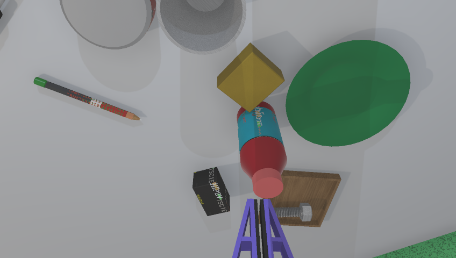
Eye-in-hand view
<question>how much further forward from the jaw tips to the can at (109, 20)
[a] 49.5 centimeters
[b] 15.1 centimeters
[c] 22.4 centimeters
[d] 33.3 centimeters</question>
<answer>c</answer>
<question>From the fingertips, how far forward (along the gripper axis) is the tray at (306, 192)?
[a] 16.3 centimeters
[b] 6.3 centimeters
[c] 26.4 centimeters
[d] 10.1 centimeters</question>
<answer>c</answer>
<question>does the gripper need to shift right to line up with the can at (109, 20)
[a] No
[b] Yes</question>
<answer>a</answer>
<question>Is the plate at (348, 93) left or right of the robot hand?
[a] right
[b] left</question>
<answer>a</answer>
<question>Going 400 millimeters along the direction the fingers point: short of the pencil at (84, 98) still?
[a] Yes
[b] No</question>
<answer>b</answer>
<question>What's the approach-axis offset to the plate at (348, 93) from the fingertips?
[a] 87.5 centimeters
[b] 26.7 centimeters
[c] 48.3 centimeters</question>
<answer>b</answer>
